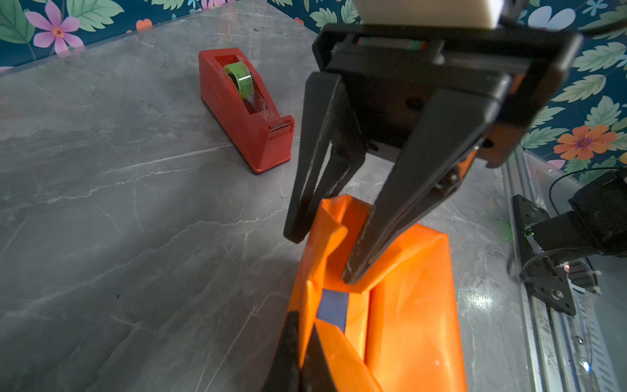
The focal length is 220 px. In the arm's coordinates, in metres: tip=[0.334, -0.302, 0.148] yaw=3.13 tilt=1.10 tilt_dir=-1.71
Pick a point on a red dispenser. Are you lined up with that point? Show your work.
Red dispenser: pixel (244, 112)
Going straight down, the gripper lands at: (299, 325)
Gap right in the picture ≈ -0.050 m
Gap up in the picture ≈ 0.221 m
Picture right, in the arm's axes = (cos(yaw), sin(yaw)) = (cos(3.13), sin(3.13)) = (-1.000, 0.012)
Picture up, in the arm's axes = (-sin(yaw), cos(yaw)) = (-0.012, -1.000)
Move = gap right × picture right + gap up × picture up = -0.050 × (-1.000, 0.012) + 0.221 × (-0.012, -1.000) = (0.047, -0.222) m
Target = tip + move = (0.334, -0.302) + (0.047, -0.222) = (0.381, -0.524) m
Distance to move = √(0.047² + (-0.222)²) = 0.227 m
Lined up (within 0.02 m)? 0.227 ≥ 0.02, so no
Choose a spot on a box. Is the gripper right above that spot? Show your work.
Box: pixel (334, 310)
Going straight down, the gripper lands at: (299, 325)
Gap right in the picture ≈ 0.018 m
Gap up in the picture ≈ 0.007 m
Picture right, in the arm's axes = (cos(yaw), sin(yaw)) = (cos(3.13), sin(3.13)) = (-1.000, 0.012)
Picture up, in the arm's axes = (-sin(yaw), cos(yaw)) = (-0.012, -1.000)
Move = gap right × picture right + gap up × picture up = 0.018 × (-1.000, 0.012) + 0.007 × (-0.012, -1.000) = (-0.018, -0.007) m
Target = tip + move = (0.334, -0.302) + (-0.018, -0.007) = (0.316, -0.309) m
Distance to move = √((-0.018)² + (-0.007)²) = 0.019 m
Lined up (within 0.02 m)? 0.019 < 0.02, so yes
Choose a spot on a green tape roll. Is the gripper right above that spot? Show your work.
Green tape roll: pixel (240, 79)
Going straight down, the gripper lands at: (299, 325)
Gap right in the picture ≈ -0.060 m
Gap up in the picture ≈ 0.252 m
Picture right, in the arm's axes = (cos(yaw), sin(yaw)) = (cos(3.13), sin(3.13)) = (-1.000, 0.012)
Picture up, in the arm's axes = (-sin(yaw), cos(yaw)) = (-0.012, -1.000)
Move = gap right × picture right + gap up × picture up = -0.060 × (-1.000, 0.012) + 0.252 × (-0.012, -1.000) = (0.057, -0.253) m
Target = tip + move = (0.334, -0.302) + (0.057, -0.253) = (0.391, -0.555) m
Distance to move = √(0.057² + (-0.253)²) = 0.259 m
Lined up (within 0.02 m)? 0.259 ≥ 0.02, so no
